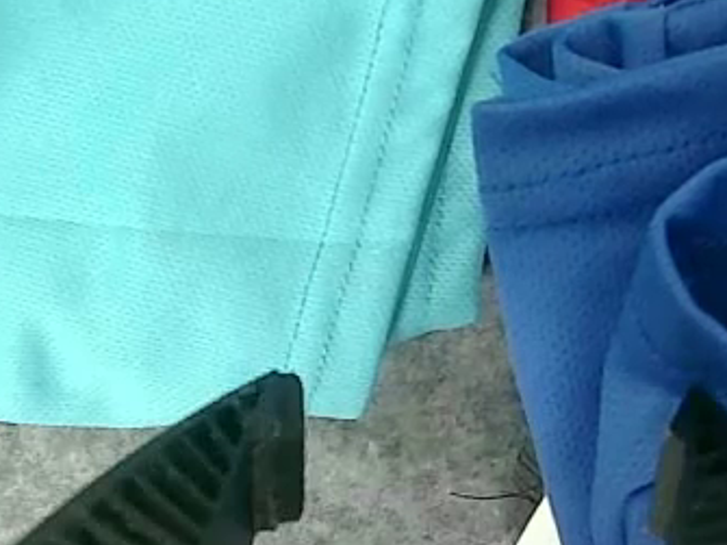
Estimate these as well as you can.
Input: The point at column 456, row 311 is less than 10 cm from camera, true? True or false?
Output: false
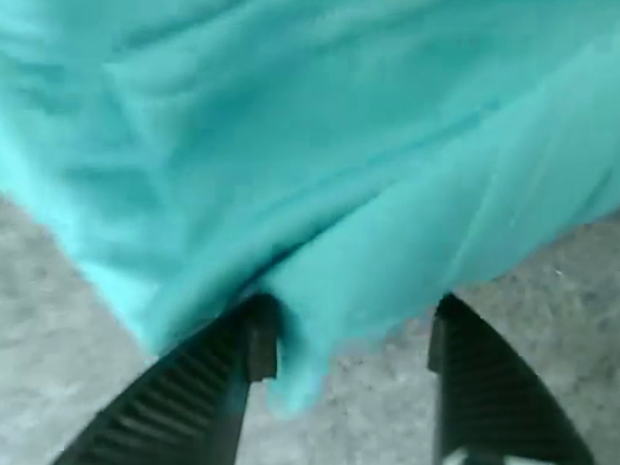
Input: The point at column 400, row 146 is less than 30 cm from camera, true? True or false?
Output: true
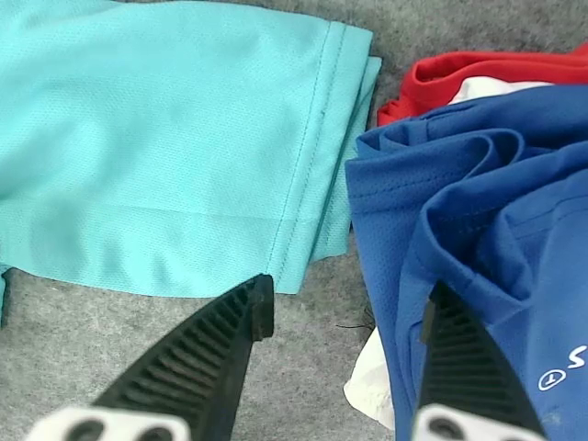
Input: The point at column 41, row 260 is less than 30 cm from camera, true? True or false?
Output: true
